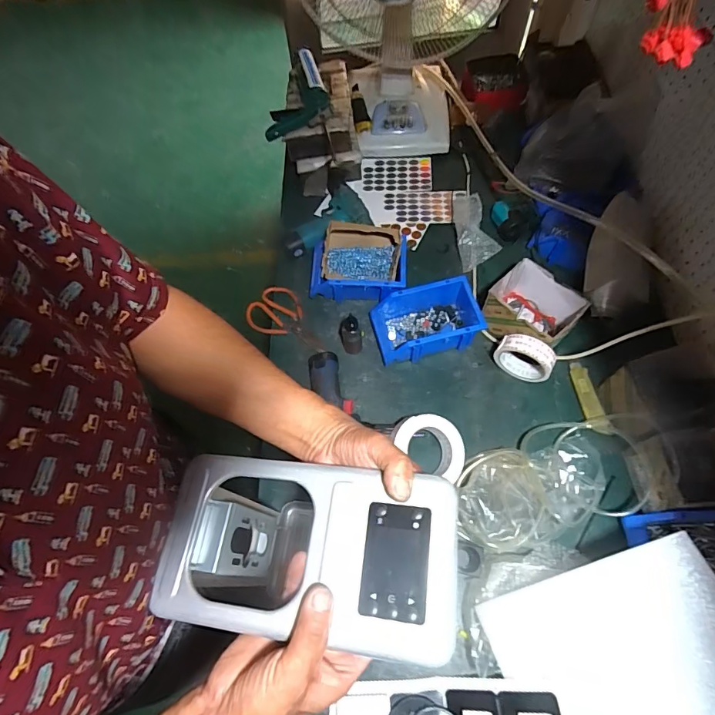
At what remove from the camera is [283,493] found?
0.697 m

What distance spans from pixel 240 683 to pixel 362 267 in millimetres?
667

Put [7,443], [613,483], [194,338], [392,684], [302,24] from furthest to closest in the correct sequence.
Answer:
[302,24]
[613,483]
[392,684]
[194,338]
[7,443]

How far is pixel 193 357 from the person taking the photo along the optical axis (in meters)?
0.411

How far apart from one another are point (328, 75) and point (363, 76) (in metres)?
0.099

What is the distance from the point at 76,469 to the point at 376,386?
22.38 inches

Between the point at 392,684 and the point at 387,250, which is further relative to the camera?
the point at 387,250

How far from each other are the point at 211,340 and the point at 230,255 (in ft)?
5.064

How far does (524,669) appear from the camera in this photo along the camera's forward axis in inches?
21.59

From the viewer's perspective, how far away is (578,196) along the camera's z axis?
86.3cm

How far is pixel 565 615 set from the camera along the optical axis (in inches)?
21.55

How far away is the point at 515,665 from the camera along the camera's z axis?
554 mm

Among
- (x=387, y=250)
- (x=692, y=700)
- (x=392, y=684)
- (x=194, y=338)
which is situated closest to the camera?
(x=194, y=338)

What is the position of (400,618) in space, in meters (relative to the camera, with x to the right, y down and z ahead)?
(0.032, 0.197, 0.327)

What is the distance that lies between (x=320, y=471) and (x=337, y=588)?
0.312 ft

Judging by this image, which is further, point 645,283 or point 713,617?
point 645,283

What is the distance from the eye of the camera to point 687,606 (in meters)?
0.486

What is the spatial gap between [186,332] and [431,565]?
0.969ft

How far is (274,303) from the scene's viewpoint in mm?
855

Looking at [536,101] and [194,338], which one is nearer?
[194,338]

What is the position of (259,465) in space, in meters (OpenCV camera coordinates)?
(-0.092, 0.101, 0.404)

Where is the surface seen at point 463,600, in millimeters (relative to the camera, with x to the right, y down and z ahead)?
(153, 350, 625)

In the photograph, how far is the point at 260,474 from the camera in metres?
0.399
